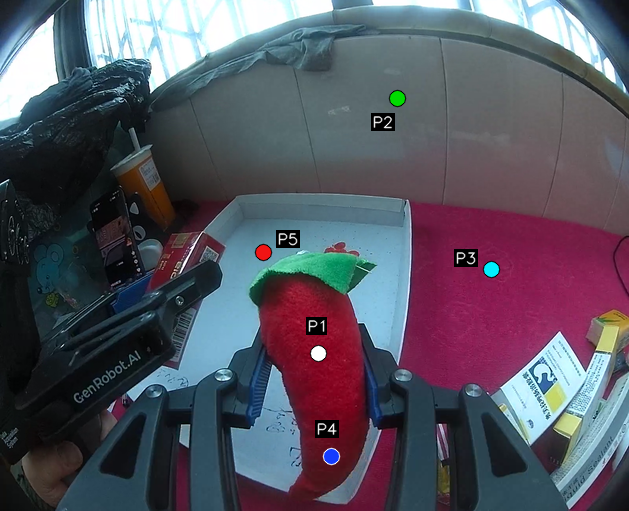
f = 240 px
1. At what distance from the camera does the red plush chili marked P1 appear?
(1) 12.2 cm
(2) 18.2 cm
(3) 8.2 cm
(3) 8.2 cm
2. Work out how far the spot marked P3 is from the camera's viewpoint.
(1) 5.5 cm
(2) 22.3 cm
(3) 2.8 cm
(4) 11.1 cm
(2) 22.3 cm
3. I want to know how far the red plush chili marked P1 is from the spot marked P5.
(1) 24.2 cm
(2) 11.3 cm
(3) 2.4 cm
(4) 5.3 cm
(1) 24.2 cm
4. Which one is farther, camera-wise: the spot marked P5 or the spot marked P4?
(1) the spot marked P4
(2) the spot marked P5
(2) the spot marked P5
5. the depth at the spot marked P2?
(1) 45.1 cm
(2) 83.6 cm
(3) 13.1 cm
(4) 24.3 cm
(4) 24.3 cm
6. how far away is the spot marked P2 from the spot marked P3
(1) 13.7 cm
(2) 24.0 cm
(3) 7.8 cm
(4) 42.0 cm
(2) 24.0 cm
